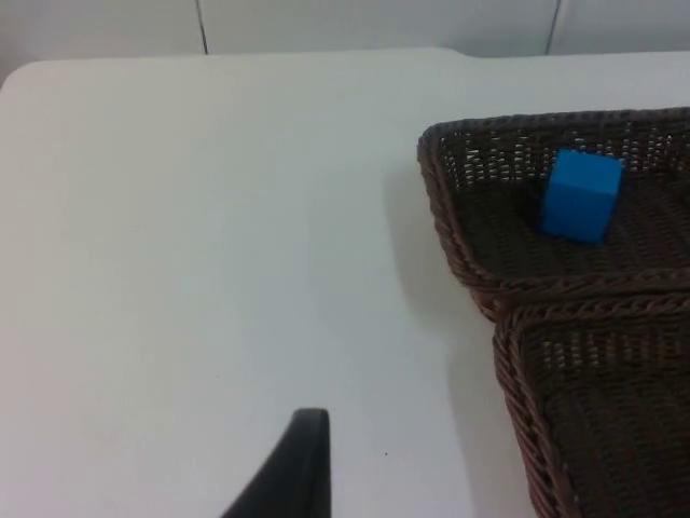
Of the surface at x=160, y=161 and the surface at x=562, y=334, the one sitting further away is the surface at x=160, y=161.
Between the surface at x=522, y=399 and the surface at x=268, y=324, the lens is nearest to the surface at x=522, y=399.
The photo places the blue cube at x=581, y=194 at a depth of 50.2 cm.
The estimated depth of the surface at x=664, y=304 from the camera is 43.5 cm.
